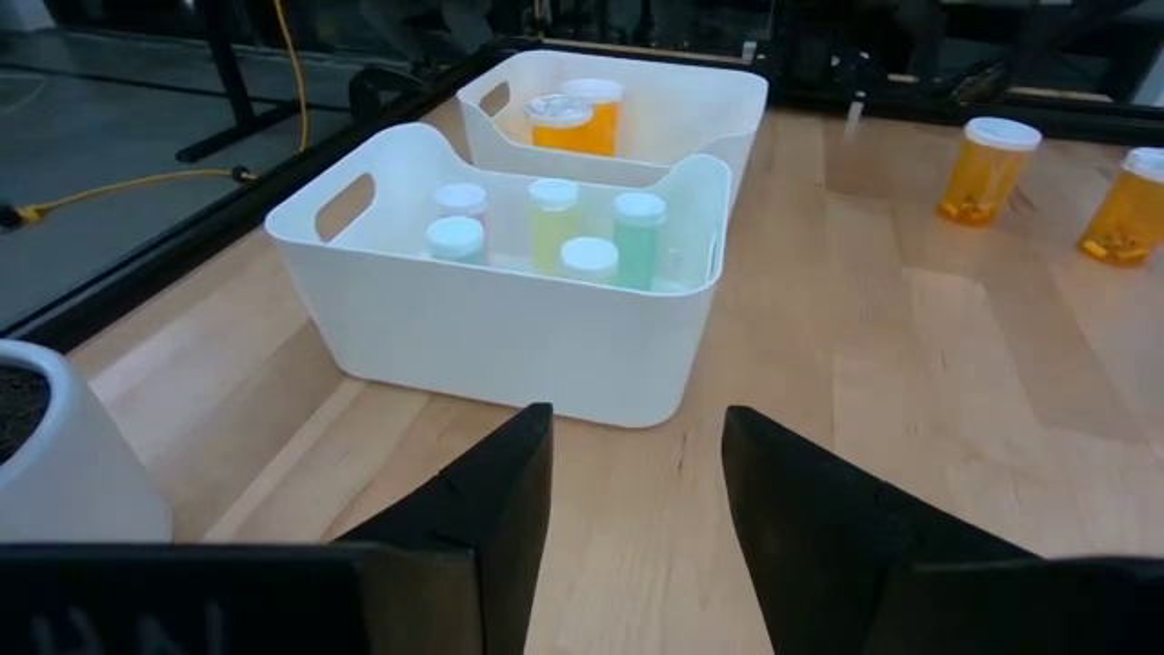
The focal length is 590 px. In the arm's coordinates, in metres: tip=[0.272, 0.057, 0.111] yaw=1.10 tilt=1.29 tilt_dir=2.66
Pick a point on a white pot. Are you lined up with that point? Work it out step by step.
White pot: at (79, 492)
Spot straight below the gripper: below the picture
Gap right in the picture ≈ -0.157 m
Gap up in the picture ≈ 0.033 m
Picture right, in the arm's axes = (cos(yaw), sin(yaw)) = (cos(1.10), sin(1.10)) = (0.454, 0.891)
Picture up, in the arm's axes = (-sin(yaw), cos(yaw)) = (-0.891, 0.454)
Move = gap right × picture right + gap up × picture up = -0.157 × (0.454, 0.891) + 0.033 × (-0.891, 0.454) = (-0.101, -0.125) m
Target = tip + move = (0.272, 0.057) + (-0.101, -0.125) = (0.171, -0.068) m
Length of the move = √((-0.101)² + (-0.125)²) = 0.161 m
Lined up (within 0.02 m)? 0.161 ≥ 0.02, so no
